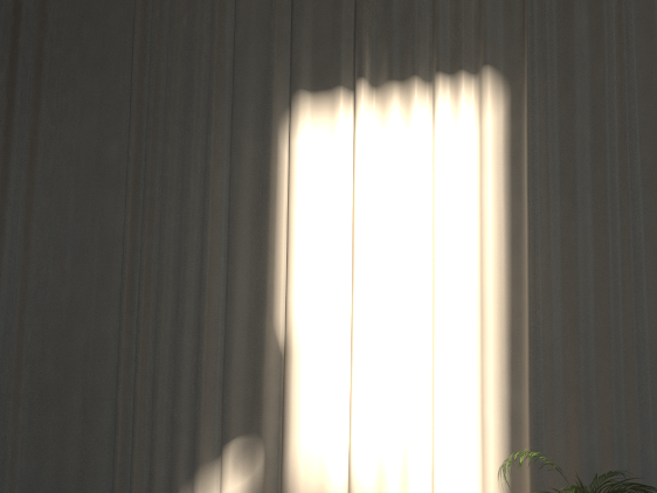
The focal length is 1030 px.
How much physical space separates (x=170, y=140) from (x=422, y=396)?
3223 millimetres

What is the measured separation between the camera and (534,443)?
23.9ft

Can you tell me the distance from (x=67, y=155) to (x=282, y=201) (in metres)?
2.23

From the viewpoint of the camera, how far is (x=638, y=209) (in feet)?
24.6

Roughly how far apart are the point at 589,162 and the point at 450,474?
8.32 feet

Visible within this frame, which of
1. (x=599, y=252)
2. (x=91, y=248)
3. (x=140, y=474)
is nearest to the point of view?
(x=599, y=252)

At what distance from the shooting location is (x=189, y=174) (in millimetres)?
8964

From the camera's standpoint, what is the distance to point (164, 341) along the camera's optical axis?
8719 millimetres

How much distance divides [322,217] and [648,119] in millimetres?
2611

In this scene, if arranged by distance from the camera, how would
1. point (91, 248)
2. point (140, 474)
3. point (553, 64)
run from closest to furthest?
point (553, 64), point (140, 474), point (91, 248)

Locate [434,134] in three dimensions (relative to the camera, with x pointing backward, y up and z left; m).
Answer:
(-8.21, 0.86, -0.83)

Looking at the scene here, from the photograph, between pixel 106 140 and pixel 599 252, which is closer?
pixel 599 252

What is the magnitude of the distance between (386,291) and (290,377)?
1.03 m

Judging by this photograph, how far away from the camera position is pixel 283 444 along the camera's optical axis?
26.4 feet

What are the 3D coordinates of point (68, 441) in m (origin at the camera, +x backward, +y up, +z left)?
(-8.86, -1.70, 2.27)

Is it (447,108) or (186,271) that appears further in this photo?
(186,271)

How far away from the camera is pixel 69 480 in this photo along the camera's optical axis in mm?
8780

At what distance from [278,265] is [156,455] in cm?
189

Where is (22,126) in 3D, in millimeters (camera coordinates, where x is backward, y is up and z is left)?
(-9854, 1104, 2860)

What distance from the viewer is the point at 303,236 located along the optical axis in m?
8.44

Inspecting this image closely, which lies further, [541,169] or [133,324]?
[133,324]

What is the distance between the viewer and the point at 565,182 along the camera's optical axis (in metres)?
7.75

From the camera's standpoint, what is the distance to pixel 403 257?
809 cm
